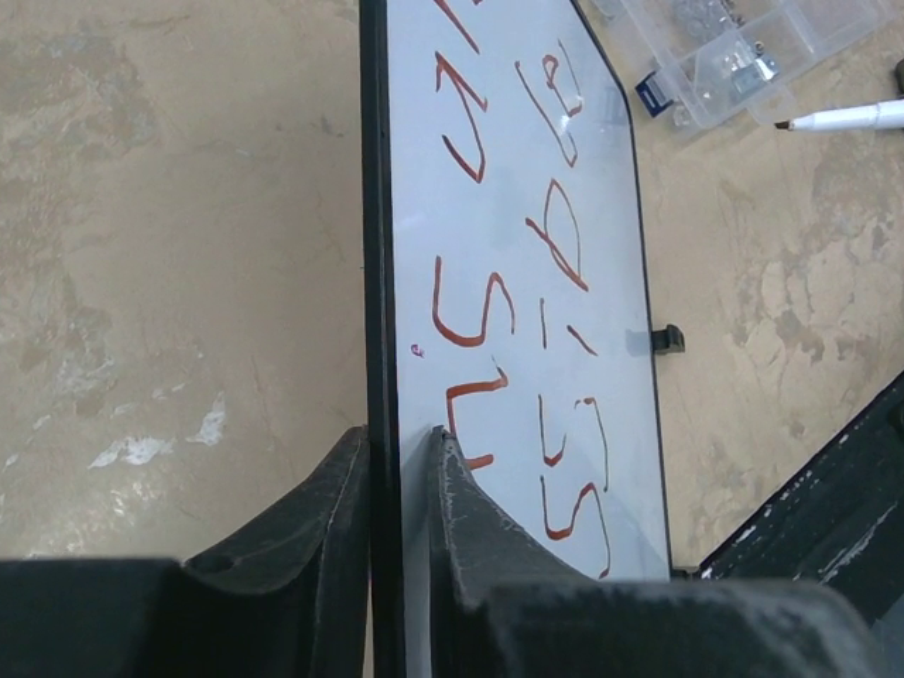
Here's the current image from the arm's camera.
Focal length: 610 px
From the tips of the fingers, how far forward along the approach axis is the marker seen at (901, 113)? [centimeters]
13 cm
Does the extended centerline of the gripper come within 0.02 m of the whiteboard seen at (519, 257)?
No
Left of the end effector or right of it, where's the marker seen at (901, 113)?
Right
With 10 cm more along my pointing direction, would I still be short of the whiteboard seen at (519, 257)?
No
